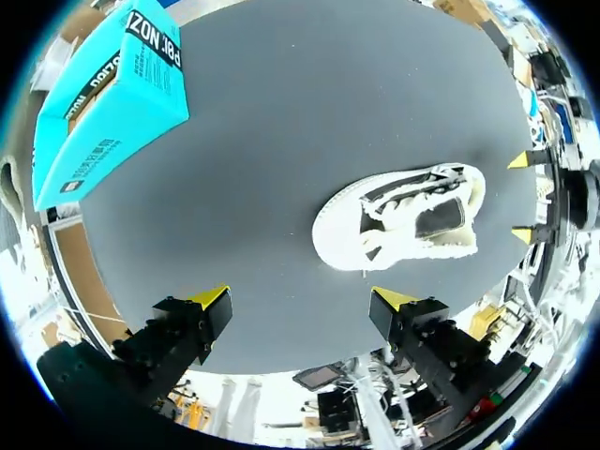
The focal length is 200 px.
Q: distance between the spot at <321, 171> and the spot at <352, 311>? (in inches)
8.4 inches or so.
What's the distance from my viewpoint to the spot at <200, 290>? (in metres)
I'd say 0.264 metres.
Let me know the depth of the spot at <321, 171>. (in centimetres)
Roughly 23.4 centimetres.
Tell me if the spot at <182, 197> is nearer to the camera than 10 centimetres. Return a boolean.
false
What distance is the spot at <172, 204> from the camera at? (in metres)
Looks like 0.236 metres.
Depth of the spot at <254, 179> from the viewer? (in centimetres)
Estimated at 23.4 centimetres.
